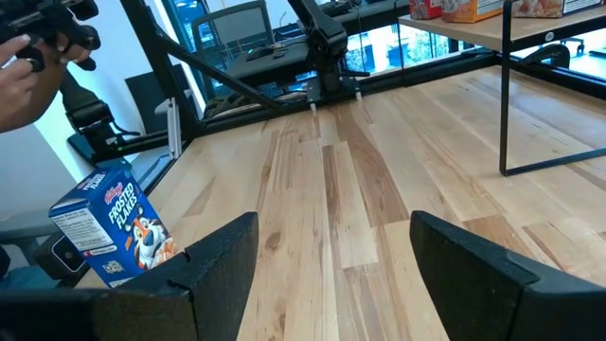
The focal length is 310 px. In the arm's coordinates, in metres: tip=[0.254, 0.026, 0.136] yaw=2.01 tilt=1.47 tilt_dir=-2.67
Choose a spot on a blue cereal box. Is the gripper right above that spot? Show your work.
Blue cereal box: at (104, 214)
Where the gripper would land: below the picture
Error right in the picture ≈ -0.219 m
Error up in the picture ≈ 0.145 m
Picture right, in the arm's axes = (cos(yaw), sin(yaw)) = (cos(2.01), sin(2.01)) = (-0.425, 0.905)
Picture up, in the arm's axes = (-sin(yaw), cos(yaw)) = (-0.905, -0.425)
Move = error right · picture right + error up · picture up = -0.219 · (-0.425, 0.905) + 0.145 · (-0.905, -0.425) = (-0.038, -0.260) m
Goal = tip + move = (0.254, 0.026) + (-0.038, -0.260) = (0.216, -0.234) m
Distance to move = √((-0.038)² + (-0.260)²) = 0.263 m
Lined up (within 0.02 m)? 0.263 ≥ 0.02, so no
